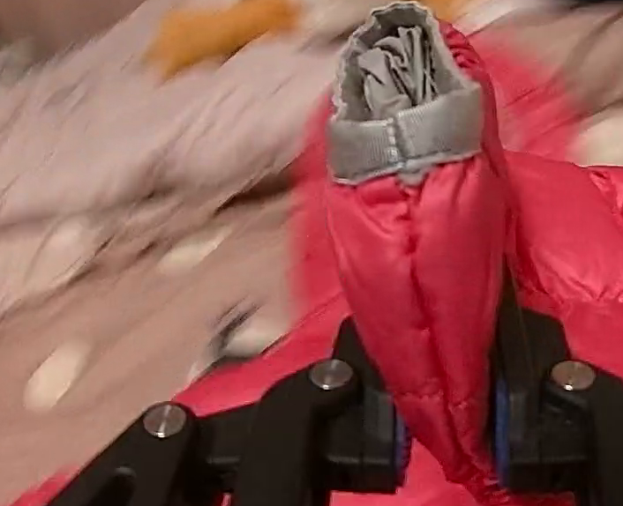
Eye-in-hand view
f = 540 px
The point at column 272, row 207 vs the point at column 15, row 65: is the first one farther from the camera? No.
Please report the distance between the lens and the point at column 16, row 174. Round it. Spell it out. Seventy-five centimetres.
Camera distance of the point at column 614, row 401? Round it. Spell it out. Seven centimetres.
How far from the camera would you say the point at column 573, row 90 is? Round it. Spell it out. Forty-three centimetres.
